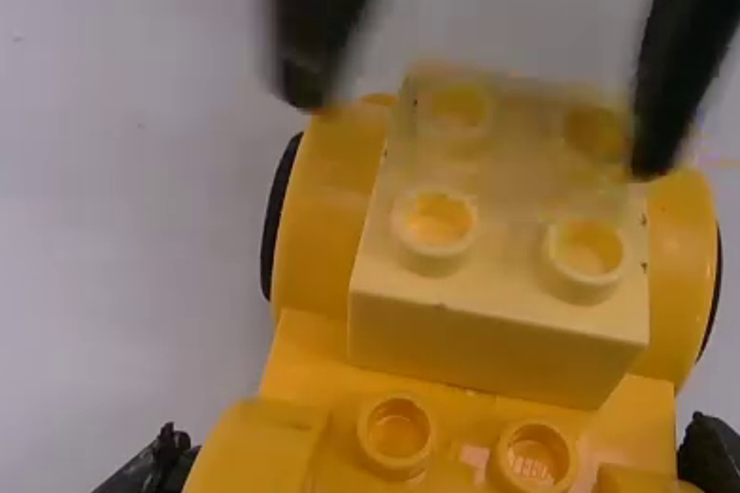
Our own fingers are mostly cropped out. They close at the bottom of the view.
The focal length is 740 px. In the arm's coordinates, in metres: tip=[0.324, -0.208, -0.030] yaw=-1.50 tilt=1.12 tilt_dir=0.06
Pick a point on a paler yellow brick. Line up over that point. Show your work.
Paler yellow brick: at (499, 350)
Going straight down, the gripper lands at: (406, 473)
Offset right in the image ≈ 0.011 m
Offset up in the image ≈ 0.007 m
Image right, in the arm's axes = (cos(yaw), sin(yaw)) = (cos(-1.50), sin(-1.50)) = (0.071, -0.997)
Image up, in the arm's axes = (-sin(yaw), cos(yaw)) = (0.997, 0.071)
Move = offset right * image right + offset up * image up = 0.011 * (0.071, -0.997) + 0.007 * (0.997, 0.071) = (0.008, -0.010) m
Goal = tip + move = (0.324, -0.208) + (0.008, -0.010) = (0.332, -0.218) m
Distance to move = sqrt(0.008^2 + (-0.010)^2) = 0.013 m
Lined up already (within 0.02 m)? 0.013 < 0.02, so yes
